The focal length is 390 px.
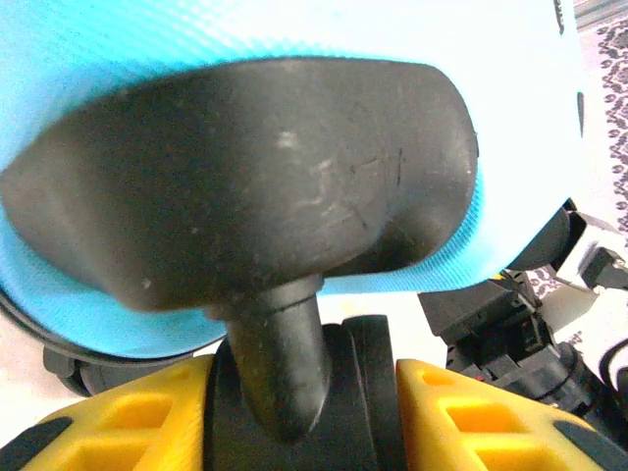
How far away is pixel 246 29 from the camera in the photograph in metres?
0.045

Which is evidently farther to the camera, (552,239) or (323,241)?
(552,239)

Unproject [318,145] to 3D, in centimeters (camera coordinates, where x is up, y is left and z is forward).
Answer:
(1.2, -0.1, 4.8)

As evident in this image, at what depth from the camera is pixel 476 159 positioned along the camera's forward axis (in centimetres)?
6.2

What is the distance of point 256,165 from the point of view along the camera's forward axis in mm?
46

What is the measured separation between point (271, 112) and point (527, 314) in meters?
0.264

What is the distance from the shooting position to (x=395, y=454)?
0.066 meters

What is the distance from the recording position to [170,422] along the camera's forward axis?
2.47 inches

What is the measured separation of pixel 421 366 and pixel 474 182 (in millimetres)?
44

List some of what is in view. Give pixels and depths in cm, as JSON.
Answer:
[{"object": "scuffed black corner housing", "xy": [246, 177], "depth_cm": 4.6}, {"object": "black caster wheel", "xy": [358, 413], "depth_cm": 6.4}, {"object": "curved blue shell", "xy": [295, 29], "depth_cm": 4.6}]

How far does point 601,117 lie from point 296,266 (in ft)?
2.569

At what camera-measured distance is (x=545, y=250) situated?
0.254 meters

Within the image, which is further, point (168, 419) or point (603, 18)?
point (603, 18)

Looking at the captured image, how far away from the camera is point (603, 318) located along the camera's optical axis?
0.603 meters

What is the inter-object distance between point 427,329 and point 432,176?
45.3 cm

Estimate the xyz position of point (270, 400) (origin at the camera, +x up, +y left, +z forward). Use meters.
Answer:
(-0.026, 0.006, 0.063)

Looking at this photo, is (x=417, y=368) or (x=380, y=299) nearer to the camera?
(x=417, y=368)

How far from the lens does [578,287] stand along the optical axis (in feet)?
0.799
